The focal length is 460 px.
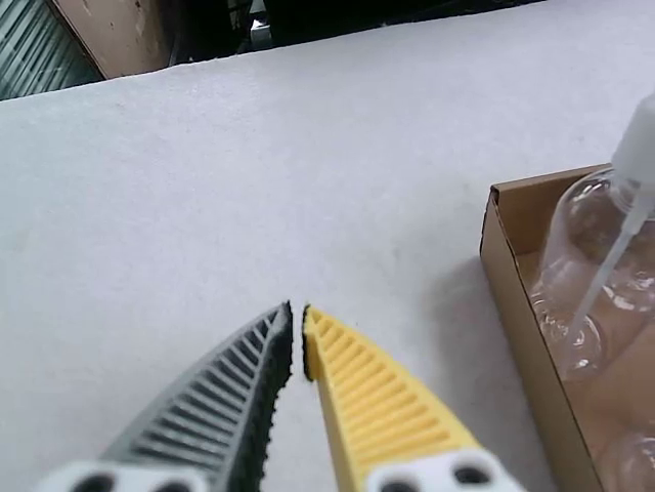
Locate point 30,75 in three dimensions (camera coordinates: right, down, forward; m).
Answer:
(-0.517, -0.297, 0.799)

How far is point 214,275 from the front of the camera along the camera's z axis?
0.263 meters

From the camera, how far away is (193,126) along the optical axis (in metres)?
0.353

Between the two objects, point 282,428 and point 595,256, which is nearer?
point 595,256

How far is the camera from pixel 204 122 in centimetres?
35.4

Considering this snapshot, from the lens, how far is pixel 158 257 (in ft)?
0.911

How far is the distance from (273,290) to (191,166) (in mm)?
128

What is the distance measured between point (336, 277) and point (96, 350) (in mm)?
132

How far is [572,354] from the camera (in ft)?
0.640

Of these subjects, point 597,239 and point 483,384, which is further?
point 483,384

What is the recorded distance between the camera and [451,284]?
238mm

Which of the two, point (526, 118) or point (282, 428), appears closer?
point (282, 428)

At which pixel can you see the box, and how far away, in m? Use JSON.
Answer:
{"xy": [509, 269], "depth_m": 0.191}

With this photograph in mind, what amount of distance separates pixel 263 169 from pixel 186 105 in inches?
4.34

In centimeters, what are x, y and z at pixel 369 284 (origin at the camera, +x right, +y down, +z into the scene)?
(2.2, 2.0, 24.5)

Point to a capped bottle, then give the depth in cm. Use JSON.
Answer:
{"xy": [604, 257], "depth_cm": 13.4}

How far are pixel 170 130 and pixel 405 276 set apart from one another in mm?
222

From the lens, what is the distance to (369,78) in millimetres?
358

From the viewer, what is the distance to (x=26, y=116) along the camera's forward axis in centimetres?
39.7
